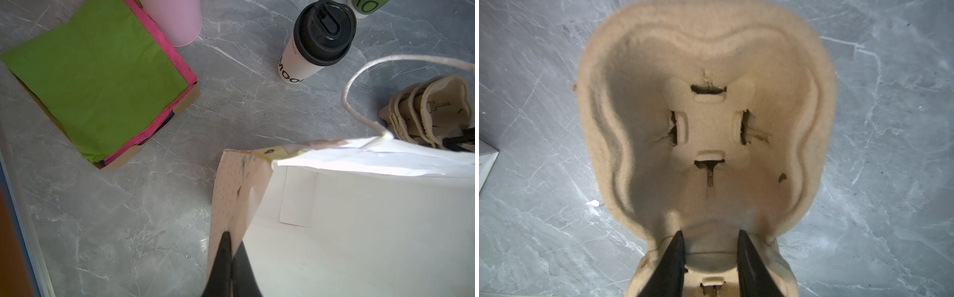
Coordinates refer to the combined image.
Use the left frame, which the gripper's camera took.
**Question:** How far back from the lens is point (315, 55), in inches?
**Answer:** 9.7 inches

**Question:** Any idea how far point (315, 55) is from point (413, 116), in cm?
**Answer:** 22.0 centimeters

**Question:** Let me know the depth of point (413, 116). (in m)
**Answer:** 0.296 meters

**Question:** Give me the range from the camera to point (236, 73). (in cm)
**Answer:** 34.6 centimeters

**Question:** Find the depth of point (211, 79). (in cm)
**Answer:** 34.1 centimeters

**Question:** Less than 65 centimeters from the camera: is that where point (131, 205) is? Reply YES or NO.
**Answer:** YES

